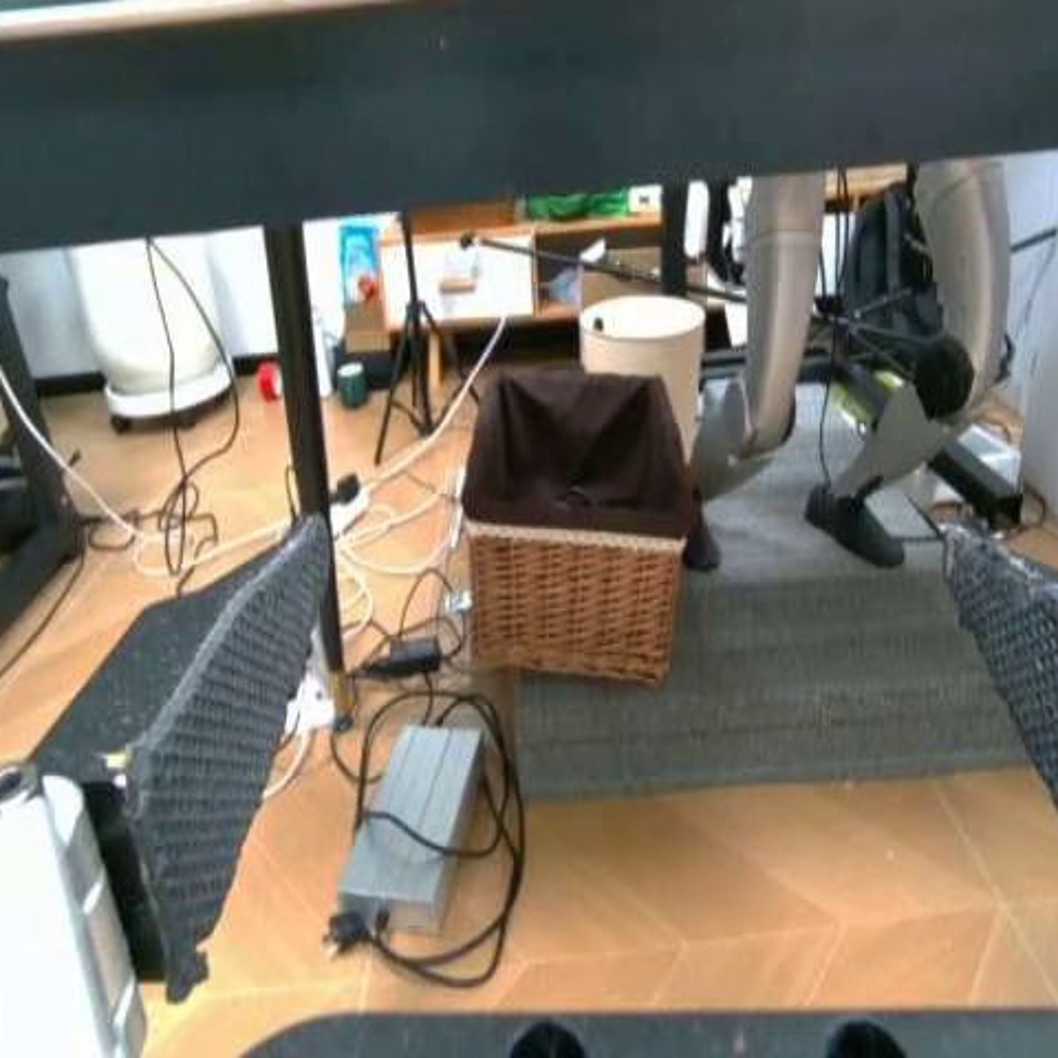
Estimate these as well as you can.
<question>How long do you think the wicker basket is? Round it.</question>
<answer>0.29 m.</answer>
